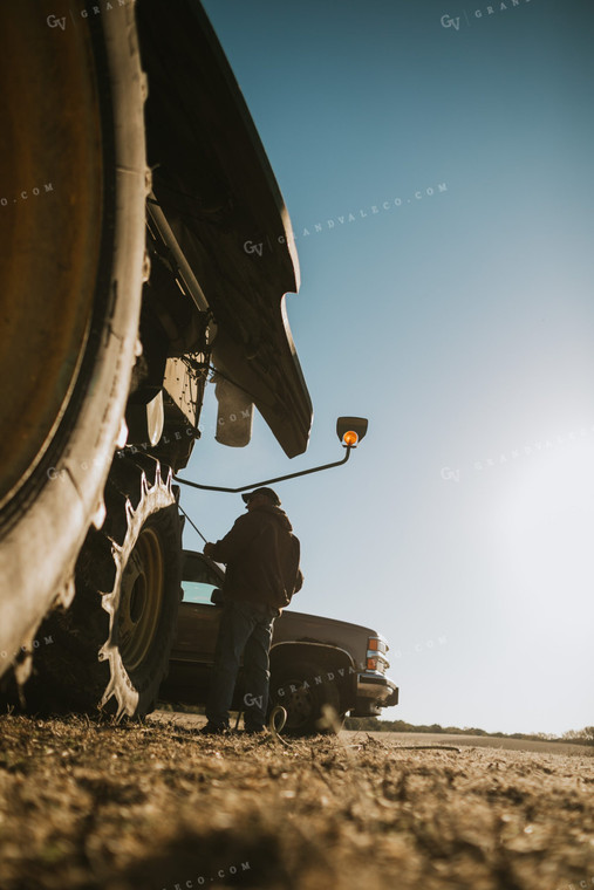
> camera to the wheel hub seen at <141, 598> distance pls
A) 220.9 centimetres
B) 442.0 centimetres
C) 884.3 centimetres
B
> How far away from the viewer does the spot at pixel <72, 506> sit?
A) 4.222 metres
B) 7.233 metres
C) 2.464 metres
C
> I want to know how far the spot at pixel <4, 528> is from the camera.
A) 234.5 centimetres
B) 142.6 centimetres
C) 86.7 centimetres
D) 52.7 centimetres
A
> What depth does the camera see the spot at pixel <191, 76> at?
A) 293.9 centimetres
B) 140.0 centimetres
A
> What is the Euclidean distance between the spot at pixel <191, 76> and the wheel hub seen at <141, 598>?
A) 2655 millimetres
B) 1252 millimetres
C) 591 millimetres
A
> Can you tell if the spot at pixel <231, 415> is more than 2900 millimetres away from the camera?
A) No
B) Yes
B
